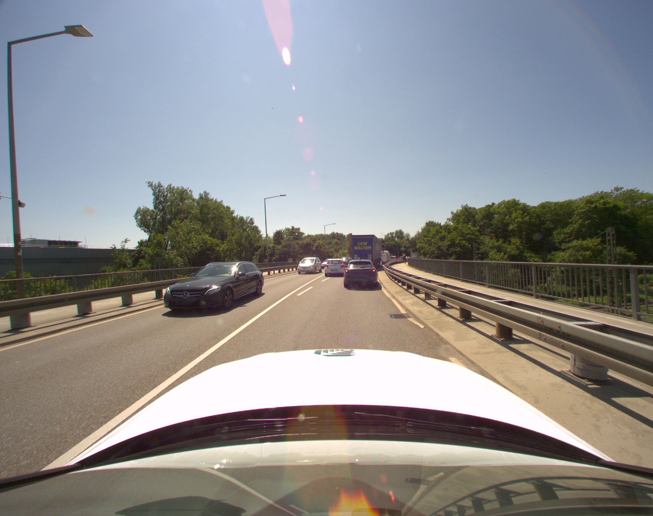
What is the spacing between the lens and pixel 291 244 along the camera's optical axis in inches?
2000

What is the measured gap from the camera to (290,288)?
12.8 m

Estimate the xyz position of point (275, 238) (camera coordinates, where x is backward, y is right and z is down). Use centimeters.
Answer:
(-5287, -1203, -384)

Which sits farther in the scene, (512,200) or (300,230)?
(512,200)

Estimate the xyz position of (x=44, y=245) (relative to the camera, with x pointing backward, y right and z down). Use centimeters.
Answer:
(-7918, -9289, -349)

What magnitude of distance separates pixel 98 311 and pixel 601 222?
86.8m

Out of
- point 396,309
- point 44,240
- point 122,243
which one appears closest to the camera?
point 396,309

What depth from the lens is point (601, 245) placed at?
143 feet

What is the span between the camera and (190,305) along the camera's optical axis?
23.8ft

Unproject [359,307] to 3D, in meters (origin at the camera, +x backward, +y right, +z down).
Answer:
(-7.58, 0.90, 1.55)

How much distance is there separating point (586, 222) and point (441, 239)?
1207 inches

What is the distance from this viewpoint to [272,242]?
178 ft

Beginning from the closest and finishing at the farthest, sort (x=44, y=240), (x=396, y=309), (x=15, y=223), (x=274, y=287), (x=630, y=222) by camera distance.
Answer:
(x=396, y=309)
(x=15, y=223)
(x=274, y=287)
(x=630, y=222)
(x=44, y=240)

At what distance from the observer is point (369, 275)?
38.3 ft

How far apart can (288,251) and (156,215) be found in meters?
47.1

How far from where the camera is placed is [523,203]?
67.8 meters

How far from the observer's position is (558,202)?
214ft

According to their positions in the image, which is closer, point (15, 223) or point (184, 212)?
point (15, 223)

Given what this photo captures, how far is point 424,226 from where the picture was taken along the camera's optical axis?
247 ft

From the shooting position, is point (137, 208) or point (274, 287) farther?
point (137, 208)

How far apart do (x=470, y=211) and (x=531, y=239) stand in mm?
20559

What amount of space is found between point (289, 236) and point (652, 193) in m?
91.4

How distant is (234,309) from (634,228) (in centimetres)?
8768
